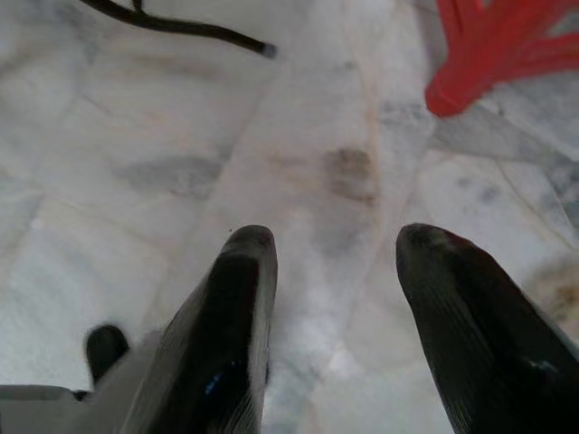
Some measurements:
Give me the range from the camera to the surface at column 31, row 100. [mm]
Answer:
733 millimeters
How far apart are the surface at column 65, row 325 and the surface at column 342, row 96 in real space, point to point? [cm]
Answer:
65.2 centimeters
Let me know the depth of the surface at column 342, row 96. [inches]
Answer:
27.7 inches
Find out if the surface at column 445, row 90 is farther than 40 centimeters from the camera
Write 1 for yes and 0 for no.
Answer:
1
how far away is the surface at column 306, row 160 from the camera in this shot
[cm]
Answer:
68.7 centimeters
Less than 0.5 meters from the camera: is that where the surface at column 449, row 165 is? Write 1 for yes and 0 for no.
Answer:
0
